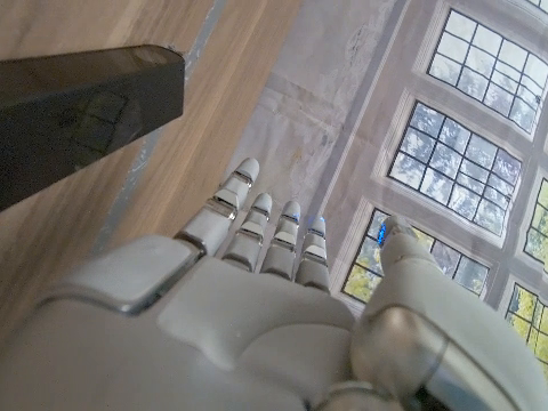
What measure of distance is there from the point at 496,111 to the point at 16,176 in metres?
0.74

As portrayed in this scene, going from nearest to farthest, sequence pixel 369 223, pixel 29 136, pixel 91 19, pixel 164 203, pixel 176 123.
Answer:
pixel 29 136 < pixel 91 19 < pixel 176 123 < pixel 164 203 < pixel 369 223

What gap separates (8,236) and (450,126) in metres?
0.65

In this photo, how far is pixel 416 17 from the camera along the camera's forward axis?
1.804 ft

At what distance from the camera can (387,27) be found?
0.55 meters

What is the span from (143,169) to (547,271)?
2.707 ft

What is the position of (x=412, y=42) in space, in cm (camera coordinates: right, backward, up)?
(30.1, -53.9, 32.5)

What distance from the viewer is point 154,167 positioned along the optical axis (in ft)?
0.86

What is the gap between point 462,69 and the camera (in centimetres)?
53.3

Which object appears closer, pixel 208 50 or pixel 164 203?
pixel 208 50

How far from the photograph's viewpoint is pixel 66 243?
0.19 m

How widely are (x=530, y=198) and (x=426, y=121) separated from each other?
11.11 inches

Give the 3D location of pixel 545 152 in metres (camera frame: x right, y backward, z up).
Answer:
(0.610, -0.531, 0.110)

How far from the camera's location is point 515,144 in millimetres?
521

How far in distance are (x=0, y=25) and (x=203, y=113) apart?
211mm

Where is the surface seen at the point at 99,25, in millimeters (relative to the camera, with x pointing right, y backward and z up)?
(-97, -153, 93)

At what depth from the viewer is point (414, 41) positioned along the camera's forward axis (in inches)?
21.24

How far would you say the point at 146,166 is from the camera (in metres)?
0.25

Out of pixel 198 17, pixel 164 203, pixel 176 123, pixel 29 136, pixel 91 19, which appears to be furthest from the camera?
pixel 164 203

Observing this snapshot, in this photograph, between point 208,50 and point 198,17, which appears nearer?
point 198,17

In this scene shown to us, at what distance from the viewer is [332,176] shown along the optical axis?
496 millimetres

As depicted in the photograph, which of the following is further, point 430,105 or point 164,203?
point 430,105

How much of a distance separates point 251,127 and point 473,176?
18.50 inches
